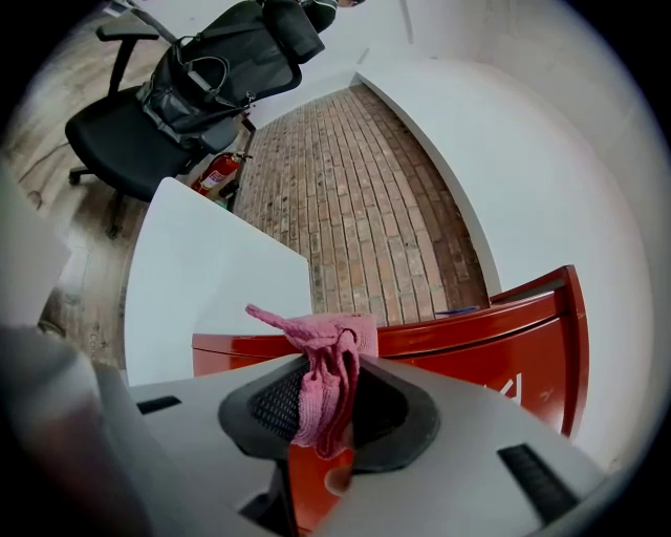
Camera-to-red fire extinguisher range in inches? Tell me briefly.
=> It's roughly 29.9 inches from the lens.
